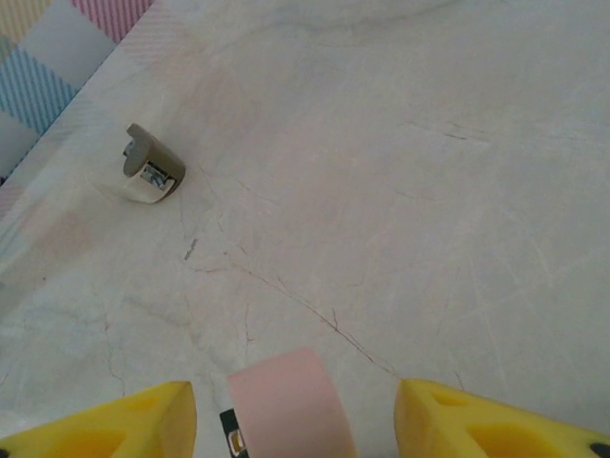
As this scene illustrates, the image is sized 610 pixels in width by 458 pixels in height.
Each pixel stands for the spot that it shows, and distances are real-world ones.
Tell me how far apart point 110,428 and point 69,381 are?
7.55 inches

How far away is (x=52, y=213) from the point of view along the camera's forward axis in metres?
0.373

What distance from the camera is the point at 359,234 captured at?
0.521 feet

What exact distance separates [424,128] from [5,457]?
15.6 centimetres

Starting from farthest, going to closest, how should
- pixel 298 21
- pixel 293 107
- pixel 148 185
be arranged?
1. pixel 298 21
2. pixel 148 185
3. pixel 293 107

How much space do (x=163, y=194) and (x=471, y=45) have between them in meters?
0.181

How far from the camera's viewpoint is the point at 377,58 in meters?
0.205

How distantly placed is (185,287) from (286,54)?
151 mm

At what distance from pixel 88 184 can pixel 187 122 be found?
0.123m

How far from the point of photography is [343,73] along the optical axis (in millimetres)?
215

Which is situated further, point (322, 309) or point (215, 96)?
point (215, 96)

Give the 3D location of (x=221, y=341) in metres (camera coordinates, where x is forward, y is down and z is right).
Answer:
(0.173, 0.046, -0.035)

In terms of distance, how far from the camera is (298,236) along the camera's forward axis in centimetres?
17.7

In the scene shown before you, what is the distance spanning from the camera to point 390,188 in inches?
6.33

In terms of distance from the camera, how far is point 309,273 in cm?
16.4

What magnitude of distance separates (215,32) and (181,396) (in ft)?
1.090

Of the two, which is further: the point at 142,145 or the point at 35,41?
the point at 35,41

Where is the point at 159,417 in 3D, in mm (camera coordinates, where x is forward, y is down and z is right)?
(71, 32, -25)

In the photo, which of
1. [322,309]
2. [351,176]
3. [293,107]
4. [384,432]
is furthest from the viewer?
[293,107]

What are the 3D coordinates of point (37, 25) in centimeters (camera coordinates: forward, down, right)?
(54.5, -26.5, -34.9)

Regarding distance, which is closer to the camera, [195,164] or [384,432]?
[384,432]

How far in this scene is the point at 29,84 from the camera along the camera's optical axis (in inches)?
22.57

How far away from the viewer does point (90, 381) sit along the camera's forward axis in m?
0.213
